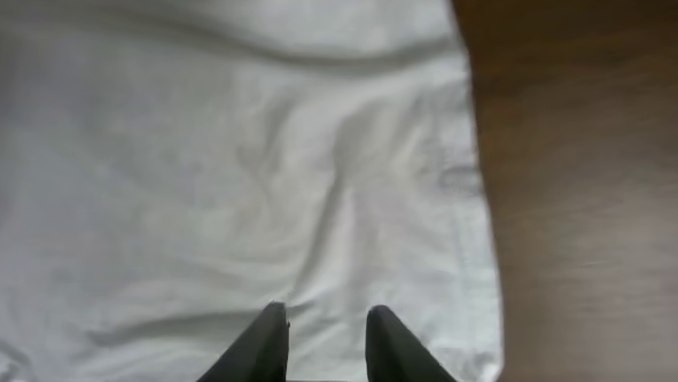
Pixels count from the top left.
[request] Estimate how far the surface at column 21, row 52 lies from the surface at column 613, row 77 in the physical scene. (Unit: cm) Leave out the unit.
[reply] 37.6
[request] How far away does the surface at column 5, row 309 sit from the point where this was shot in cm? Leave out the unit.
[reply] 35.4
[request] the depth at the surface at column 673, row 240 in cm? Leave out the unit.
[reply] 21.0
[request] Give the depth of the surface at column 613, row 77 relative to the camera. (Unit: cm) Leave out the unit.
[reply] 19.0
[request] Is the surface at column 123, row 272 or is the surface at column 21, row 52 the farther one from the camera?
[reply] surface at column 123, row 272
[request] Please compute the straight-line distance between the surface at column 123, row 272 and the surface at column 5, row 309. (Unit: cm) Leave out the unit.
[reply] 16.5
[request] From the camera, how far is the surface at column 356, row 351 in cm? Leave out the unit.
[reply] 28.0
